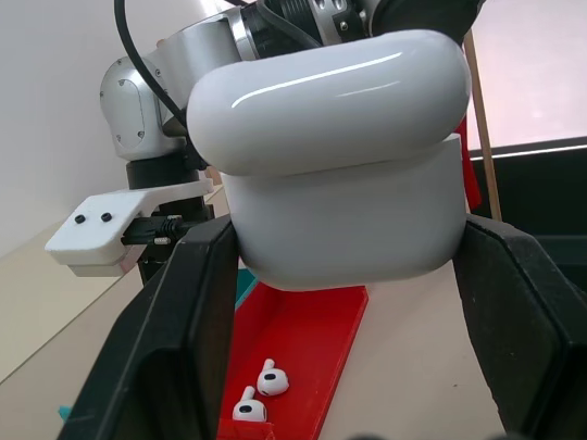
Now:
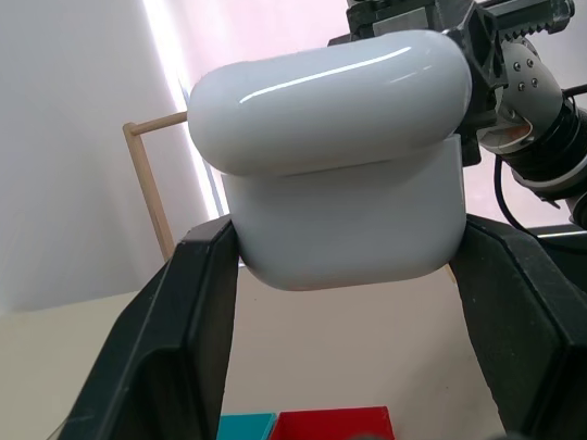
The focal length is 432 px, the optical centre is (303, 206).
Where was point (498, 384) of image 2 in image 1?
on the gripper
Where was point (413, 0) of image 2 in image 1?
out of view
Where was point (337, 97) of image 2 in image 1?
moved
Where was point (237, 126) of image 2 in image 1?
moved
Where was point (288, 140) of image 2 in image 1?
moved
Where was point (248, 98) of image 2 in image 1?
moved
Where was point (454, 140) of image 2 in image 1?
on the gripper
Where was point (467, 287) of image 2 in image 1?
on the gripper
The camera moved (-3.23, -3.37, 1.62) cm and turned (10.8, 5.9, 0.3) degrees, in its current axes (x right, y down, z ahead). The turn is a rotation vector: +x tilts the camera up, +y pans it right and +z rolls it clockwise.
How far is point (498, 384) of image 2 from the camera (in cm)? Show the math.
In image 1: it moves with the camera, so can't triangulate
Depth by eye ≈ 7.5 cm
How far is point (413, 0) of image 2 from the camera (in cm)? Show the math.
In image 1: out of view, so can't triangulate
Depth by eye ≈ 14.7 cm
